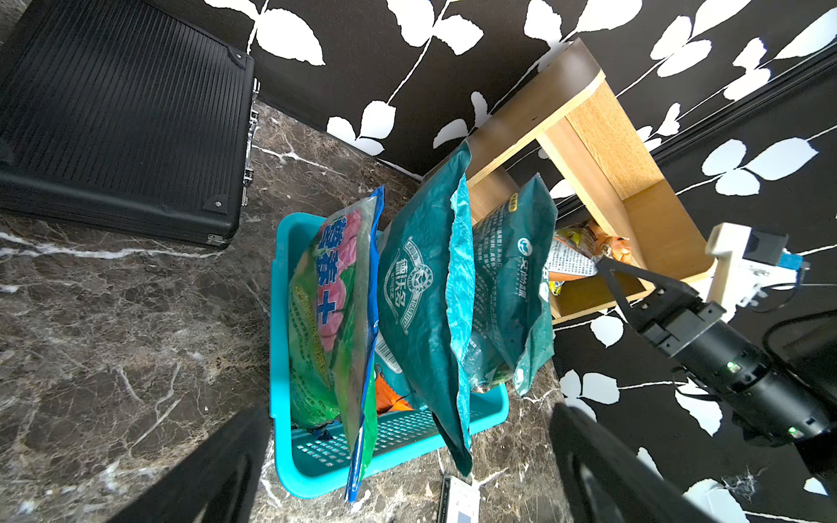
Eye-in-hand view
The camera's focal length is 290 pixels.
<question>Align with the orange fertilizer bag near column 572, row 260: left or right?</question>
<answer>Right.</answer>
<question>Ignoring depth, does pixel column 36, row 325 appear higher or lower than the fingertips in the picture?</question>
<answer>Higher.</answer>
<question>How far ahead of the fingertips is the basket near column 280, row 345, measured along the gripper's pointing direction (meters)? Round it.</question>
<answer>0.14 meters.</answer>
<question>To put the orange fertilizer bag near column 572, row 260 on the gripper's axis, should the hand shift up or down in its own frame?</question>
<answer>Down.</answer>
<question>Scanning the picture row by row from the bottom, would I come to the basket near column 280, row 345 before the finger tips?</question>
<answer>No.</answer>
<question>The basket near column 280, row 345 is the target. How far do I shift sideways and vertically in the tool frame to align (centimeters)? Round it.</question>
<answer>Left: 12 centimeters and down: 10 centimeters.</answer>
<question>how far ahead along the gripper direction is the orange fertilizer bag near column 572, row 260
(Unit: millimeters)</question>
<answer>254 millimeters.</answer>
